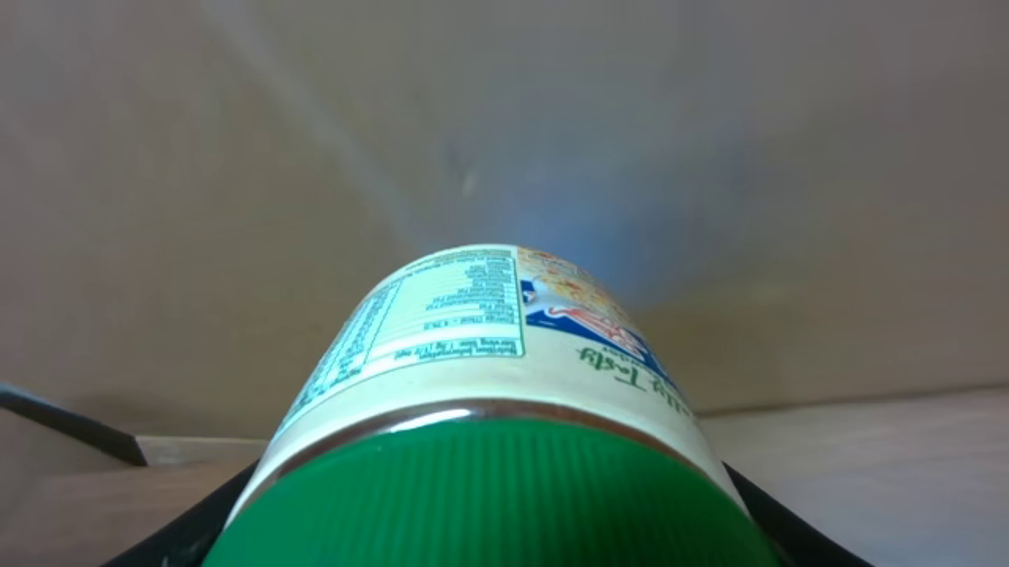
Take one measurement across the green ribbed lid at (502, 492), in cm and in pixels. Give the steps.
Actual size ≈ 5.2 cm
Edge pixels: (265, 492), (721, 492)
Size in the image = 721 − 265 = 456 px
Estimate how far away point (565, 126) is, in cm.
19.2
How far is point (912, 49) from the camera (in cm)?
15.5
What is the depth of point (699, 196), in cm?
20.7
